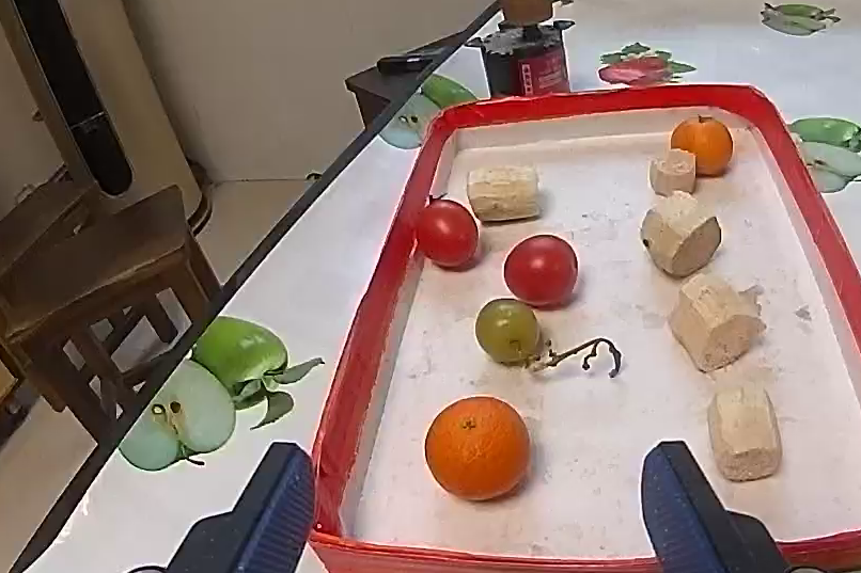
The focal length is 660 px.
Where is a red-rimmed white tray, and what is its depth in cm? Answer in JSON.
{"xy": [361, 322], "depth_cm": 27.3}
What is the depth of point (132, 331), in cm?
161.3
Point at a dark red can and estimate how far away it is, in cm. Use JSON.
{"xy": [527, 56], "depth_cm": 41.8}
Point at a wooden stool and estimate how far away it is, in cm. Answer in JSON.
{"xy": [83, 280], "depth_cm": 99.6}
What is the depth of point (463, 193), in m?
0.387
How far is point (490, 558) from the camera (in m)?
0.182
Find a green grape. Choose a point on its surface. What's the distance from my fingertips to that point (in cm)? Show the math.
Where the fingertips would meet: at (474, 455), depth ~ 13.1 cm
Green grape: at (507, 330), depth ~ 26.5 cm
Ahead = object depth - fingertip depth = 26.5 - 13.1 = 13.4 cm
Right of the fingertips ~ 1.3 cm
Down from the fingertips ~ -1.6 cm
Straight-line distance = sqrt(ahead**2 + right**2 + down**2) = sqrt(13.4**2 + 1.3**2 + (-1.6)**2) = 13.6 cm
